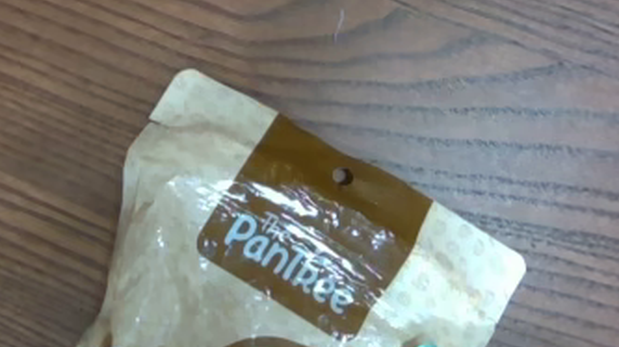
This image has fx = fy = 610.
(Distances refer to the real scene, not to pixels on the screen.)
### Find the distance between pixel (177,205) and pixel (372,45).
102 mm.

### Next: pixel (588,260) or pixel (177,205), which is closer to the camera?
Pixel (177,205).

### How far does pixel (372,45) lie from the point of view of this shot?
250 mm.

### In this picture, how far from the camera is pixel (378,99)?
250 mm.

